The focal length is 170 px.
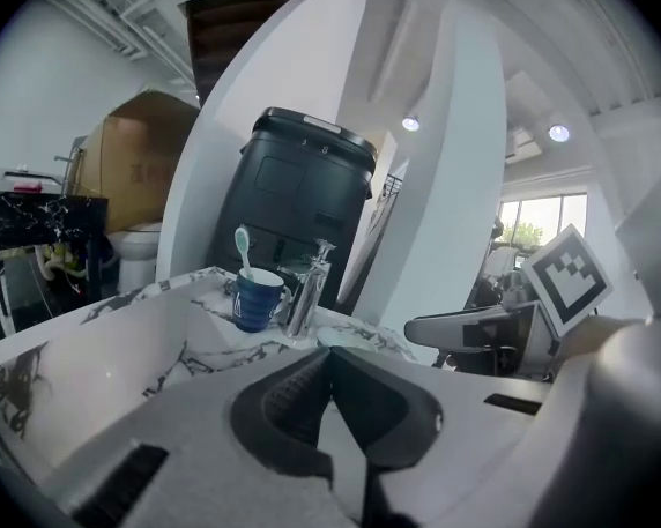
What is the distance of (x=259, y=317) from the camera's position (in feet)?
0.829

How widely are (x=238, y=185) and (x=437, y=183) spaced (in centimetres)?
62.5

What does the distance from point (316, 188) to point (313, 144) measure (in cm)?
16.6

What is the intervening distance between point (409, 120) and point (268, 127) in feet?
20.401

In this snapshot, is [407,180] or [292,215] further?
[292,215]

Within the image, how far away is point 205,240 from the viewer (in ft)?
2.465

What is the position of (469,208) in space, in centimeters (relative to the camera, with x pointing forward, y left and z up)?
(33.7, -32.8, 13.0)

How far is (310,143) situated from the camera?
21.75 inches

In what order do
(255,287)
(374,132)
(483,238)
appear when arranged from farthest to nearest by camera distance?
(374,132)
(483,238)
(255,287)

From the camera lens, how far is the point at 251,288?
236 millimetres

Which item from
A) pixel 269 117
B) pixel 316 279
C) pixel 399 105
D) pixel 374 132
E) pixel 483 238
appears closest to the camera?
pixel 316 279

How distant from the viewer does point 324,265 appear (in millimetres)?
281

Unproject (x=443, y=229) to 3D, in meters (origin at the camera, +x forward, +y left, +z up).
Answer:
(0.345, -0.251, 0.077)

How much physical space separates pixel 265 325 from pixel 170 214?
26.81 inches

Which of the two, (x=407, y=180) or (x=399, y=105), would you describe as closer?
(x=407, y=180)

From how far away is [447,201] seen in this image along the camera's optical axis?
33.5 centimetres

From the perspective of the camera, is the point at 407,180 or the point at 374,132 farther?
the point at 374,132

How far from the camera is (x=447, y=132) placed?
0.308 meters

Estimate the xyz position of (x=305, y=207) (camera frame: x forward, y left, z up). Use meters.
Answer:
(0.597, 0.088, 0.202)

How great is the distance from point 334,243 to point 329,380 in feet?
1.897

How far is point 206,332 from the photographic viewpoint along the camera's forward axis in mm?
263

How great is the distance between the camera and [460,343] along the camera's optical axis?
4.81 inches

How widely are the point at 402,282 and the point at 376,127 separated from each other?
5.809 meters
